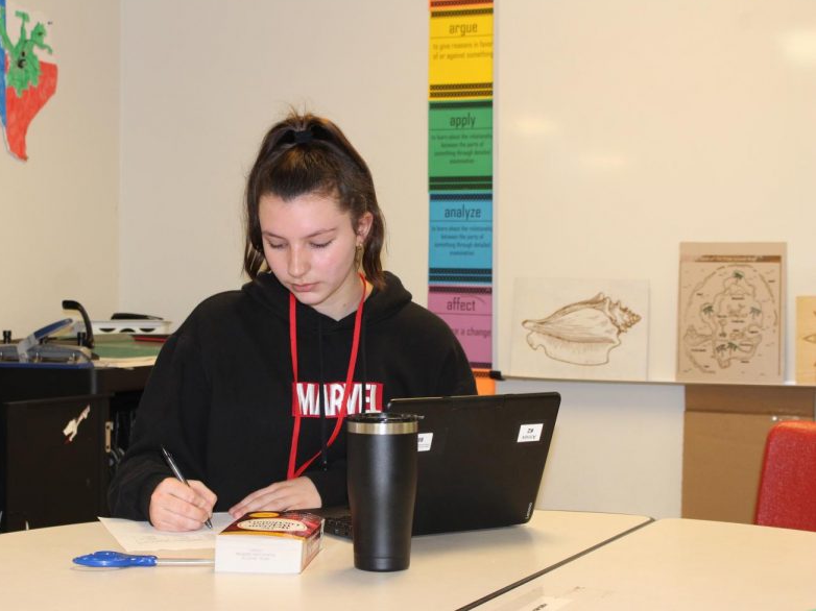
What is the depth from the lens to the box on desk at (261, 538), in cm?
124.5
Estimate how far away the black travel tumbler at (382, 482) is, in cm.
122.5
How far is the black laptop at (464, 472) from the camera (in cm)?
141.4
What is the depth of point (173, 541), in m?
1.412
